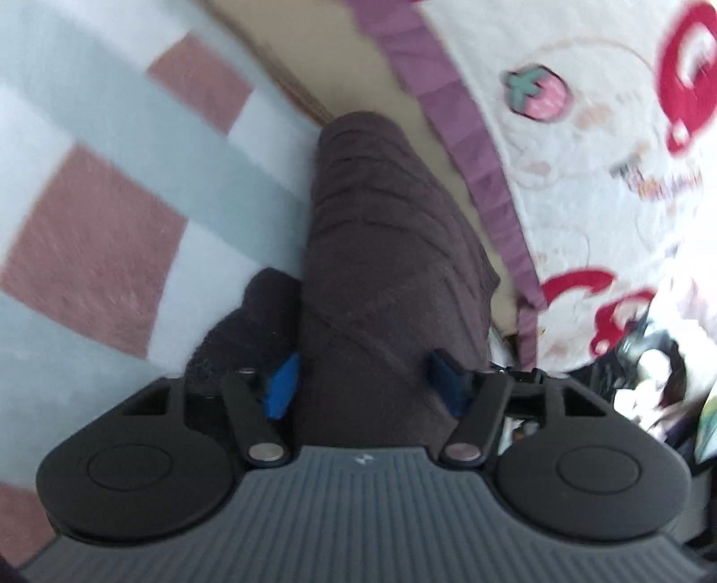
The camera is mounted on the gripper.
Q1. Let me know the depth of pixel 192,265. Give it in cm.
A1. Pixel 192,265 sits about 13.6 centimetres away.

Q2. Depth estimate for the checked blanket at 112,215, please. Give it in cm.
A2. I'd estimate 10.5 centimetres.

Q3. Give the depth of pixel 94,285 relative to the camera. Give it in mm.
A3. Its depth is about 93 millimetres.

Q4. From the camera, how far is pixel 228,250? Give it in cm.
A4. Pixel 228,250 sits about 15.7 centimetres away.

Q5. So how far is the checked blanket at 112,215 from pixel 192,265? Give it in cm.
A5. It's about 4.4 centimetres.

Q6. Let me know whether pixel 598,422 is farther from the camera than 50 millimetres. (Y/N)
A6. Y.

